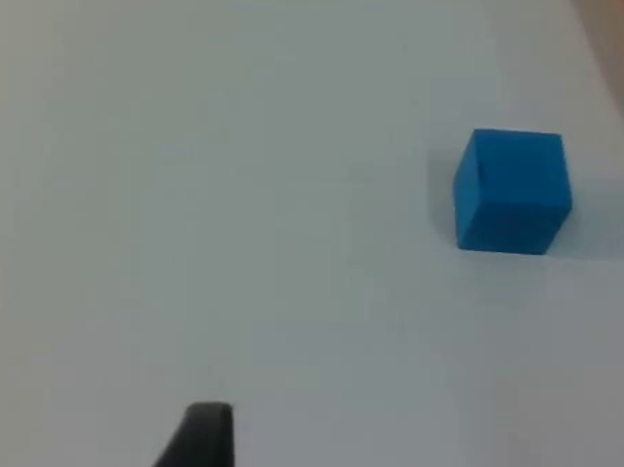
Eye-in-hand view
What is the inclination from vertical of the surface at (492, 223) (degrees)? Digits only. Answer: 1
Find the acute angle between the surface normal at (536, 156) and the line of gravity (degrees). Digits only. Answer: 1
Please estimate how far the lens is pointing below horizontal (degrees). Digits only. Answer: 55
